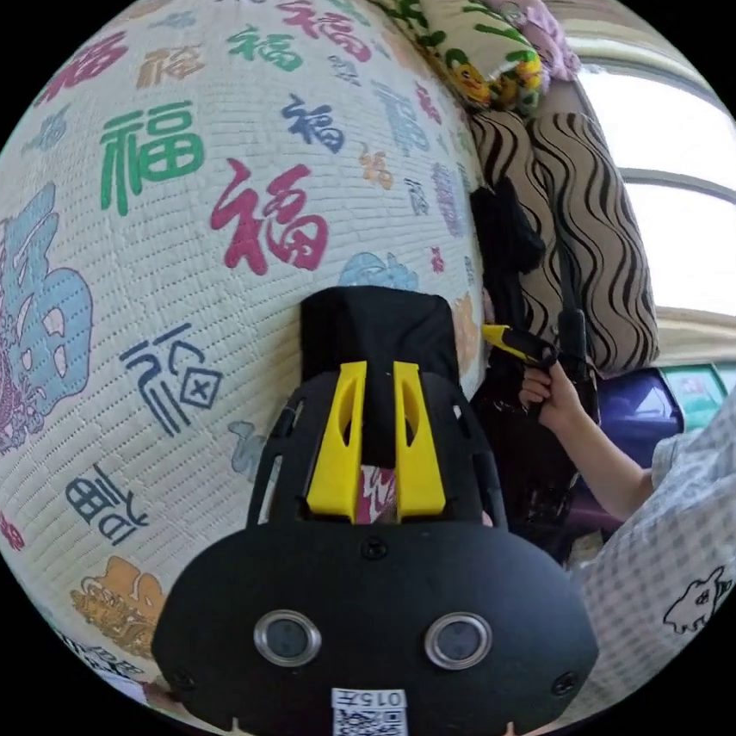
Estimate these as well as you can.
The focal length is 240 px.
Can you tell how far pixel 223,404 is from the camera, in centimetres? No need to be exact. 19 cm
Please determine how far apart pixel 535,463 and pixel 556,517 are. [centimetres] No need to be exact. 35 cm
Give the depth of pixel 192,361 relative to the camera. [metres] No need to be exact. 0.17 m
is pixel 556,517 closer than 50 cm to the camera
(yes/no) no
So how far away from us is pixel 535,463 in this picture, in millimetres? 779 mm
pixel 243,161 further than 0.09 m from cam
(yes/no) yes
